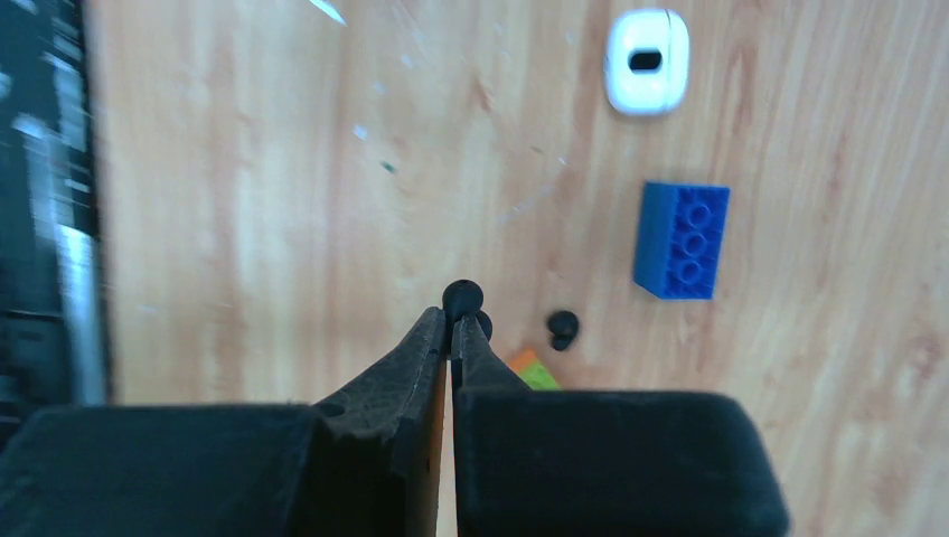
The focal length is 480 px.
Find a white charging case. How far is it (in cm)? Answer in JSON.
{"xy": [647, 44], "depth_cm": 25.5}
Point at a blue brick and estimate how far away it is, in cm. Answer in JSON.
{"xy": [683, 212], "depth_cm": 26.2}
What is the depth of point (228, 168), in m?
0.268
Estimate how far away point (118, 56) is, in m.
0.249
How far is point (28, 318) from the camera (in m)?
0.272
